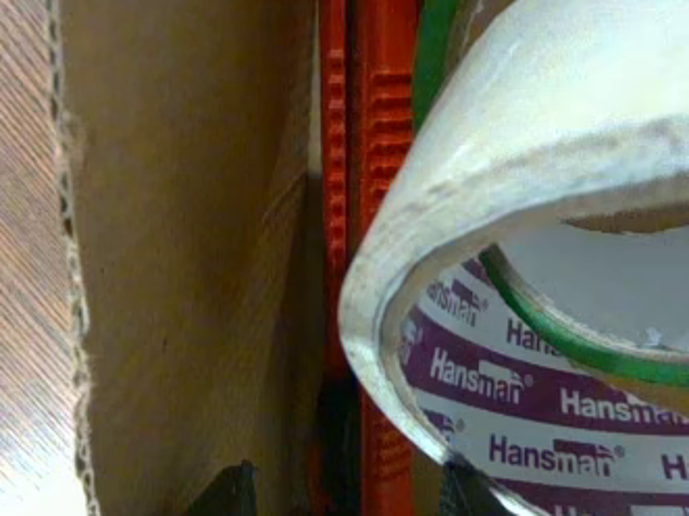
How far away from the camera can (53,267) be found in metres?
0.17

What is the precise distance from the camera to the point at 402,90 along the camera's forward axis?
4.99 inches

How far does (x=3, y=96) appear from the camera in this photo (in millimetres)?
154

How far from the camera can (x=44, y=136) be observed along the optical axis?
15.6 cm

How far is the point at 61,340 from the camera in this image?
17.9cm

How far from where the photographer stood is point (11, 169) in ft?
0.53

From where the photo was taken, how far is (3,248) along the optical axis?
0.17 meters

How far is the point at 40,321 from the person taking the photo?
0.18m
